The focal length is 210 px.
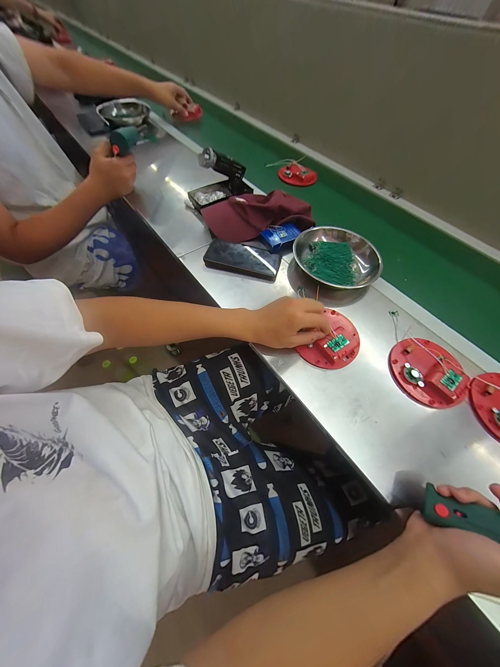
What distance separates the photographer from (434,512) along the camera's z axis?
246mm

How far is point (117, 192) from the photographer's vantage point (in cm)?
59.2

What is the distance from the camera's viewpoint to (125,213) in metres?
0.888

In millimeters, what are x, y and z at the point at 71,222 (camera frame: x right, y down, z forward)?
(-513, -320, 618)

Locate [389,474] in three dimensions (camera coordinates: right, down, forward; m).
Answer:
(0.193, 0.196, 0.298)

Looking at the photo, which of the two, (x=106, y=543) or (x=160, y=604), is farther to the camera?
(x=160, y=604)

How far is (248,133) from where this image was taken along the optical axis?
936 millimetres

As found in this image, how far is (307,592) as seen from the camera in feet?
0.828

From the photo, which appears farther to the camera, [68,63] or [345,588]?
[68,63]

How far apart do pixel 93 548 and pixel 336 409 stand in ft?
1.070

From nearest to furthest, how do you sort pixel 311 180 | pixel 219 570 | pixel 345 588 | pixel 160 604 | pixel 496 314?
pixel 345 588
pixel 160 604
pixel 219 570
pixel 496 314
pixel 311 180

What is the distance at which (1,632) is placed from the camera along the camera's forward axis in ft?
0.482

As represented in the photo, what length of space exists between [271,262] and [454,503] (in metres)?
0.463

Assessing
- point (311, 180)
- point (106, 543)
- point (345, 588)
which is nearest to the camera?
point (106, 543)

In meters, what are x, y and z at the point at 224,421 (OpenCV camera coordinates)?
(-0.051, 0.177, 0.430)

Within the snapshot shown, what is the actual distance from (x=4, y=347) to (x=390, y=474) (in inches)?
18.74

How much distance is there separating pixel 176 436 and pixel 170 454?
0.092 ft

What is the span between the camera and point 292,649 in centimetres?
21.8

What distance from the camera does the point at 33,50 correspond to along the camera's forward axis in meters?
0.685

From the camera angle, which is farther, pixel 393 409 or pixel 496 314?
pixel 496 314

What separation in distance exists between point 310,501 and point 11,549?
1.364 ft

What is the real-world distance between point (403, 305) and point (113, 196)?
31.08 inches

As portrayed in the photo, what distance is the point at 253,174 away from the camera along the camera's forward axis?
106.6cm
